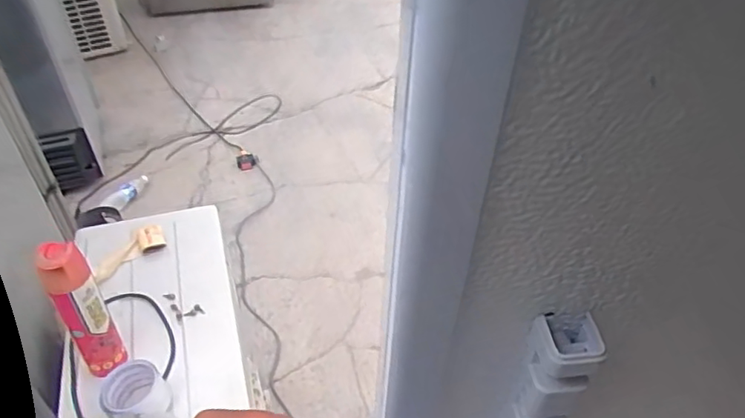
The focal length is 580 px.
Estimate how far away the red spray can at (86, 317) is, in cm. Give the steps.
Edge pixels: (47, 242), (111, 371)
Real span: about 22.4 cm
Span in pixels = sqrt((111 - 47)^2 + (371 - 242)^2) = 144 px
Distance from the camera = focal length * real span / span in pixels = 580 * 22.4 / 144 = 90.2 cm
